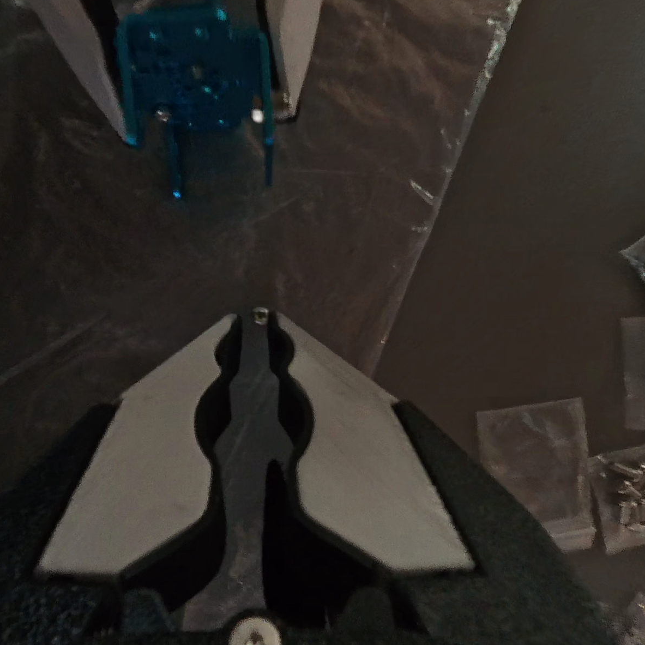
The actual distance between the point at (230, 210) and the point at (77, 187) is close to 5.4 cm.
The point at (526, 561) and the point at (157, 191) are 14.6 cm apart.
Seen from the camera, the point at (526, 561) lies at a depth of 6.6 cm.
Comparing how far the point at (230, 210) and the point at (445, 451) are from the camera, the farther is the point at (230, 210).
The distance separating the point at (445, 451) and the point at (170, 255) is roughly 11.3 cm.
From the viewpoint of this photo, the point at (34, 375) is 14.5 cm away.
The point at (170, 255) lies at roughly 15.2 cm from the camera.
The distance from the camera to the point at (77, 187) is 14.7 cm.
